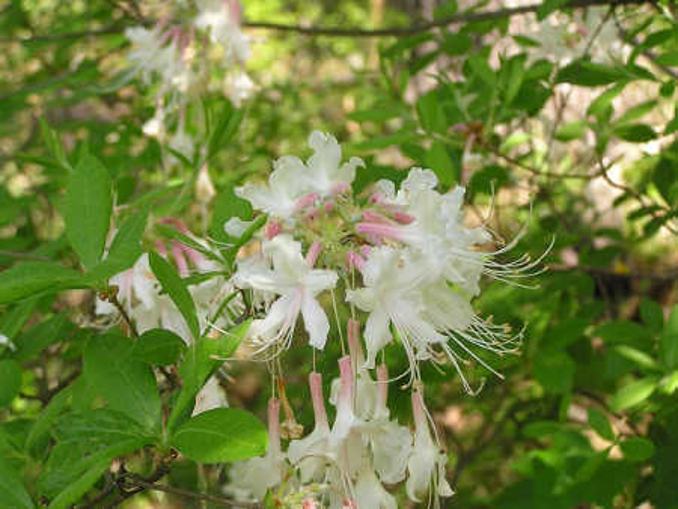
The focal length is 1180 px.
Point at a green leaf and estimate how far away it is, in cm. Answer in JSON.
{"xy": [88, 210], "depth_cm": 40.8}
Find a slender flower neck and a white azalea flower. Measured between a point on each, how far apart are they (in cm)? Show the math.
Slender flower neck: pixel (318, 401), depth ≈ 40.7 cm
White azalea flower: pixel (393, 304), depth ≈ 39.1 cm
Gap in the image plane ≈ 4.2 cm
Depth gap = 40.7 − 39.1 = 1.6 cm
Straight-line distance = √(gap in the image plane² + depth gap²) = √(4.2² + 1.6²) = 4.5 cm
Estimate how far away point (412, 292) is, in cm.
38.8
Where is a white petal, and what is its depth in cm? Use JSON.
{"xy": [375, 335], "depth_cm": 38.7}
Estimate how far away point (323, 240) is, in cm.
40.8
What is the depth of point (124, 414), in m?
0.39
